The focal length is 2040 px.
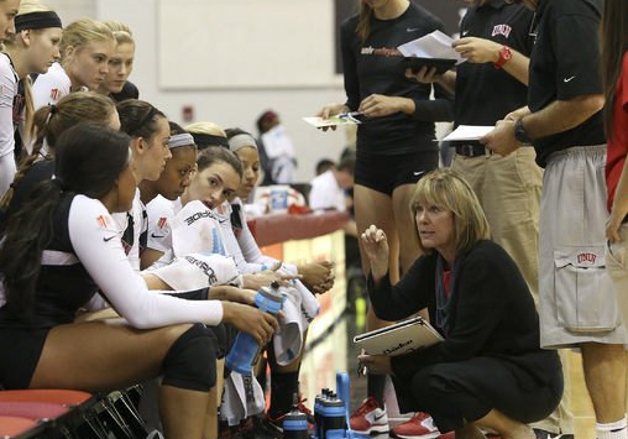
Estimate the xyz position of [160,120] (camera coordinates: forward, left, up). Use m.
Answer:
(7.19, 0.54, 0.35)

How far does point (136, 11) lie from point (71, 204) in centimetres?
2373

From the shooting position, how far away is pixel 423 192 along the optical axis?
301 inches

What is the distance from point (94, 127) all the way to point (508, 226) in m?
2.83

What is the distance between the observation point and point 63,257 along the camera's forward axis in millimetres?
5668

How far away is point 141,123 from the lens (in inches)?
281

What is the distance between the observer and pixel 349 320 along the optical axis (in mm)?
18470

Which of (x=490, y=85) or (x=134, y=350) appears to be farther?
(x=490, y=85)

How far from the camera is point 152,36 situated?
29.2 meters

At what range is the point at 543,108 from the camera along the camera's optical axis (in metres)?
7.09

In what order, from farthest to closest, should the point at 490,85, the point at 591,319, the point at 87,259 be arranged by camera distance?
the point at 490,85 > the point at 591,319 > the point at 87,259

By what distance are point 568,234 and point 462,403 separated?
0.70m

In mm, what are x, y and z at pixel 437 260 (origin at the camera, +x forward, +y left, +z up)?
(7912, -476, -158)

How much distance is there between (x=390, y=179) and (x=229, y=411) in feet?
7.03

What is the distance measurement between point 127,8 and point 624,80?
23.9 m

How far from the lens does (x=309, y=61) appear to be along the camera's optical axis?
28932mm

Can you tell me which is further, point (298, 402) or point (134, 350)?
point (298, 402)

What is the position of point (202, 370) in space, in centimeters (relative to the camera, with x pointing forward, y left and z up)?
(571, 31, -42)

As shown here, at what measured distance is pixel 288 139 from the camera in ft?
88.9

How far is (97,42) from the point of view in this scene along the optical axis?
8848mm

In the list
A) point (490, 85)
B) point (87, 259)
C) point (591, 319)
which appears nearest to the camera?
point (87, 259)

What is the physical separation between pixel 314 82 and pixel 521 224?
68.2 ft

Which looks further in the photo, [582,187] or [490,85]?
[490,85]
